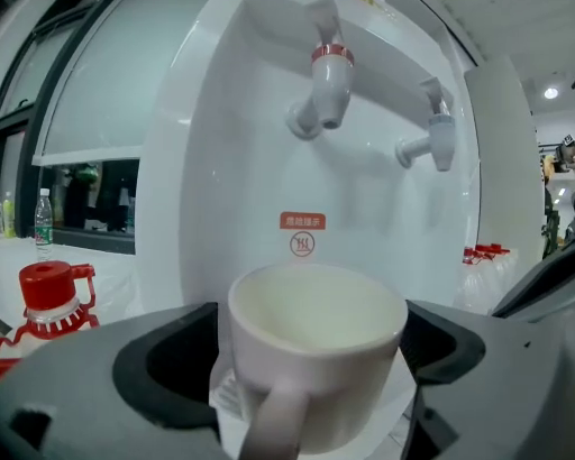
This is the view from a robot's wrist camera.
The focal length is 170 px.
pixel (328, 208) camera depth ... 11.9 centimeters
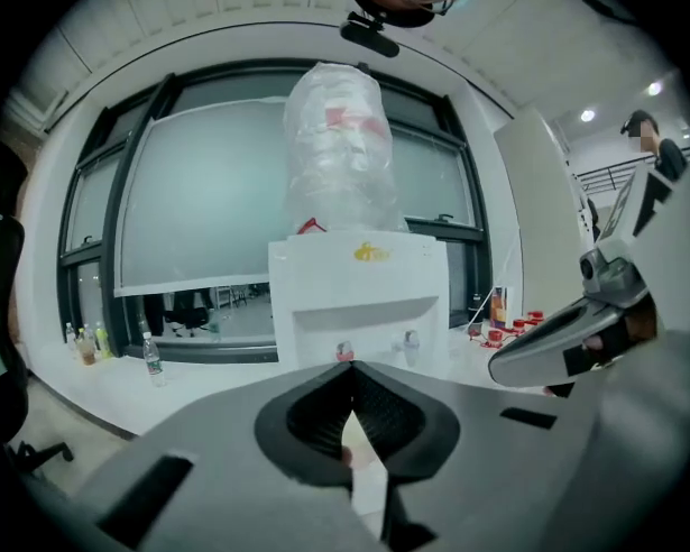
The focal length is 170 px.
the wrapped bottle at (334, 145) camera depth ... 26.5 centimeters
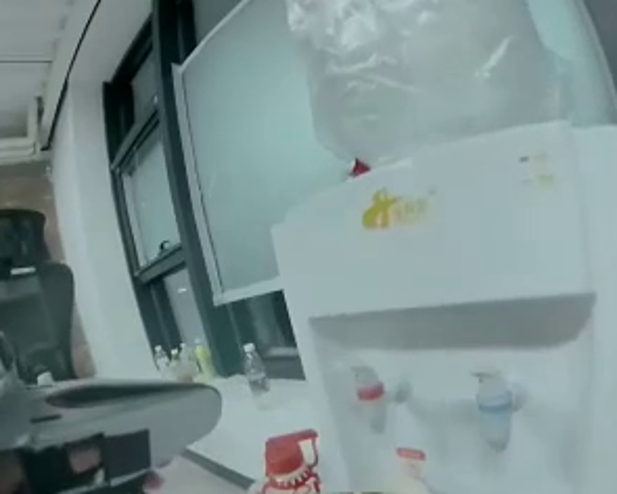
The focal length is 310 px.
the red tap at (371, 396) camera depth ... 23.5 centimeters
